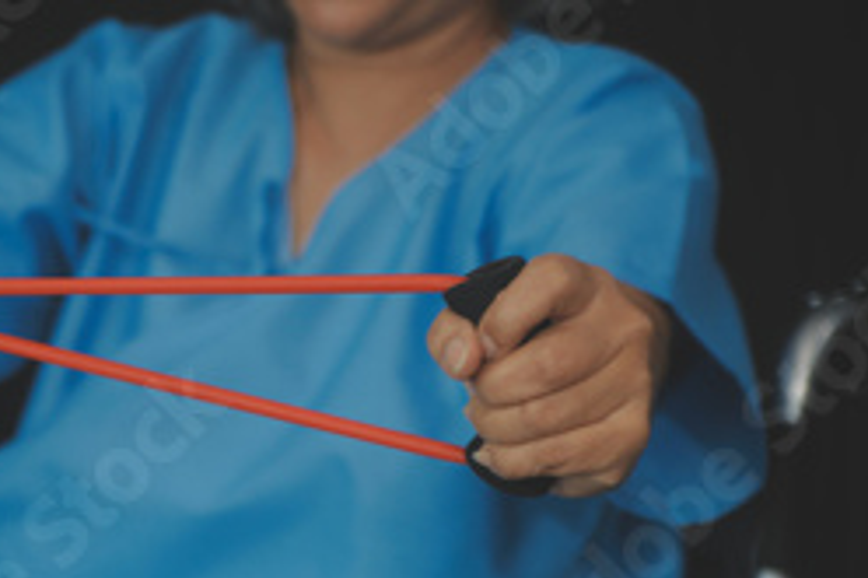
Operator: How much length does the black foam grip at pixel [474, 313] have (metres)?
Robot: 0.12
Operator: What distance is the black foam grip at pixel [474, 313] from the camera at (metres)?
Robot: 1.86
